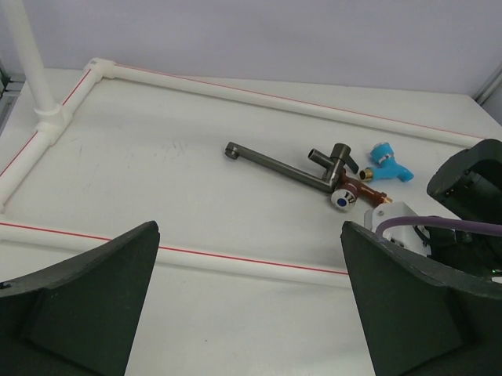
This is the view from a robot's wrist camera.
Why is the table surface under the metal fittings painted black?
It isn't black; it's white
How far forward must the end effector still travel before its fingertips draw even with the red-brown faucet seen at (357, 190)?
~24.4 cm
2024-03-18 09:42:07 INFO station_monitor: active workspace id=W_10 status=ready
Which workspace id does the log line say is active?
The active workspace id is W_10.
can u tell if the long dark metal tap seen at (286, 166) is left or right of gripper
right
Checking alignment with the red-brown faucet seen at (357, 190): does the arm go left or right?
right
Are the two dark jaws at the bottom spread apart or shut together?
Open, spread apart
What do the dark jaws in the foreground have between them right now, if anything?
Nothing
